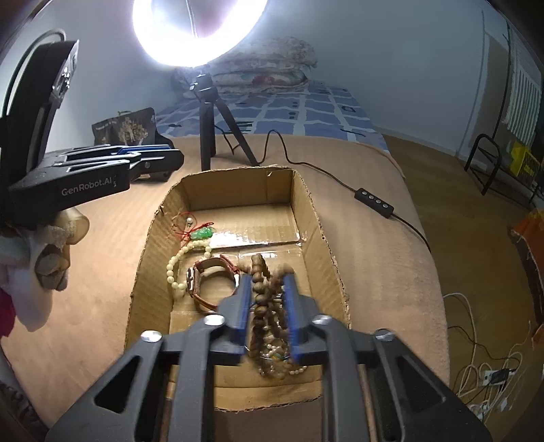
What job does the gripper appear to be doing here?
Handling jewellery in a box
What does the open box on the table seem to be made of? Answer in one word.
Cardboard
Of the two, pixel [196, 189] and pixel [400, 142], which is closest to the camera? Use a full sentence.
Between pixel [196, 189] and pixel [400, 142], the one closer to the camera is pixel [196, 189].
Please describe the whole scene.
A dark gripper reaches over a box holding beads and other small accessories, set on a brown-covered table. A lit ring light on a tripod stands behind it, with a blue patterned bed beyond. Another handheld device and a gloved hand are visible on the left, and cables lie on the floor to the right.
What's the additional depth of pixel [264, 211] compared with the brown leather watch near [207, 282] (metres)? Use a full sentence.
The offset in depth of pixel [264, 211] relative to the brown leather watch near [207, 282] is 0.072 metres.
what is distance of the open cardboard box near [326, 245] to the camera
(in metres) Use a full sentence.
The estimated depth of the open cardboard box near [326, 245] from the camera is 0.182 metres.
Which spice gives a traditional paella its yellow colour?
Saffron
Determine whether the spot near [201, 234] is positioned at a distance of less than 0.11 metres from the camera.
No
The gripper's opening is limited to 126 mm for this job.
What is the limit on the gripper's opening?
The gripper's opening is limited to 126 mm.
